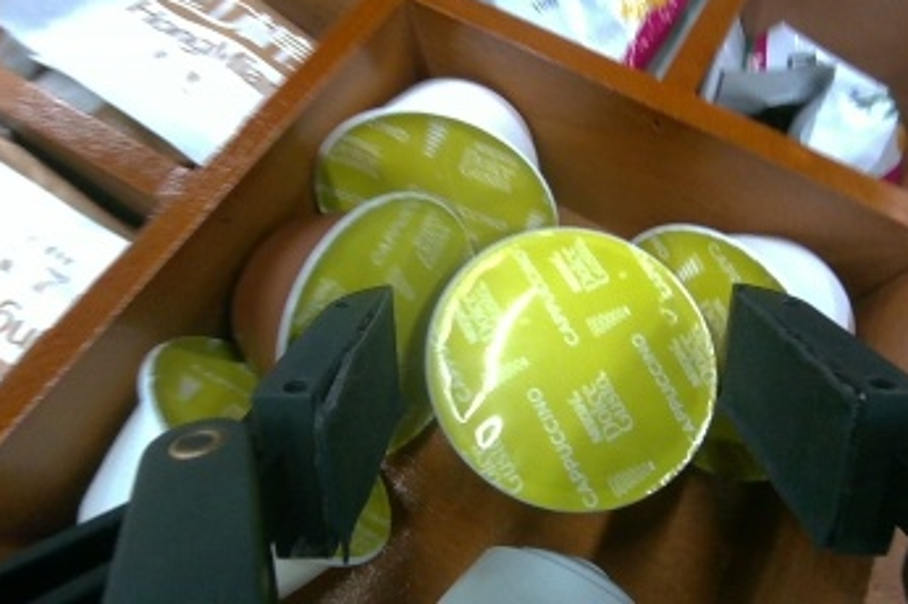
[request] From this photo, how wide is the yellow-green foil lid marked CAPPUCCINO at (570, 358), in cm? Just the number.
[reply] 4.5
